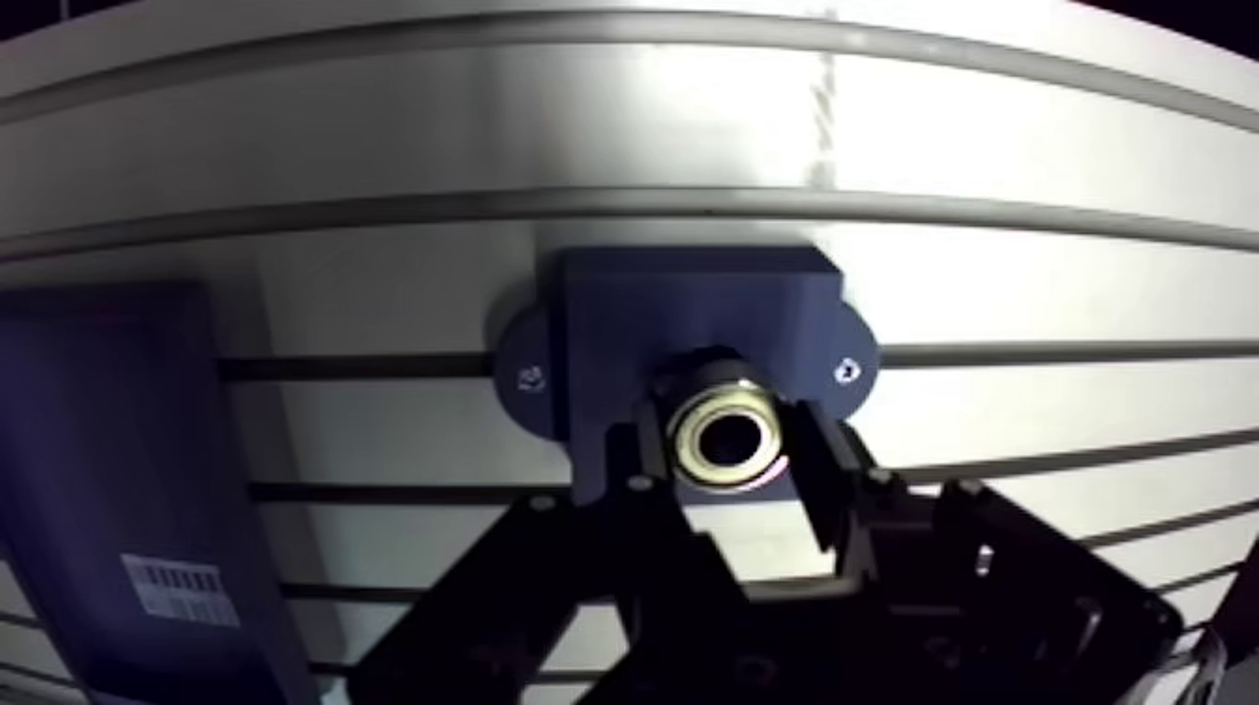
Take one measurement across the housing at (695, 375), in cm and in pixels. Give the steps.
Real span ≈ 11.8 cm
Opposite edges: (493, 375), (875, 375)
Apparent span = 875 − 493 = 382 px
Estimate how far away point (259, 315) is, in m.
0.210
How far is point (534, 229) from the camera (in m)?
0.202
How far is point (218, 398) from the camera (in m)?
0.215
